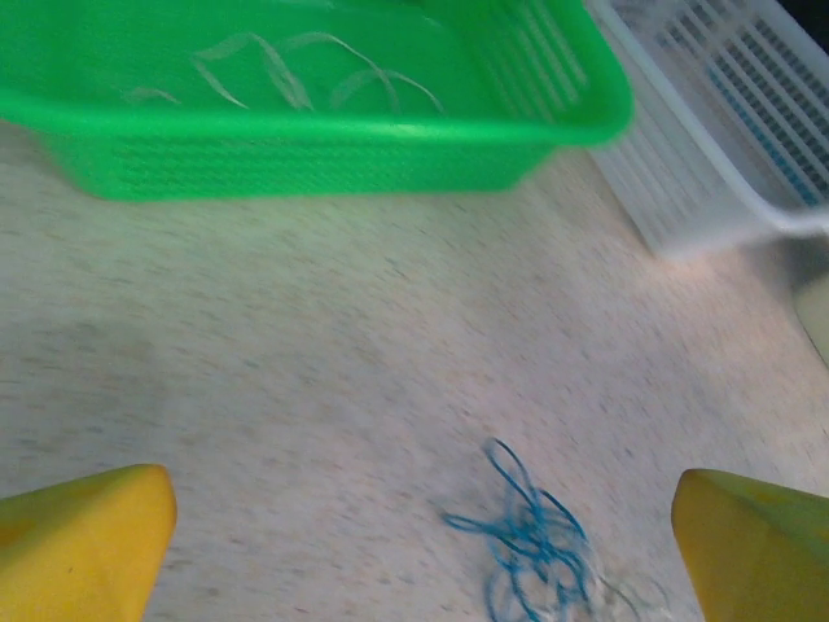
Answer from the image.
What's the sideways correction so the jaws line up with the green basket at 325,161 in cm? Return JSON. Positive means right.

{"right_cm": -5.4}

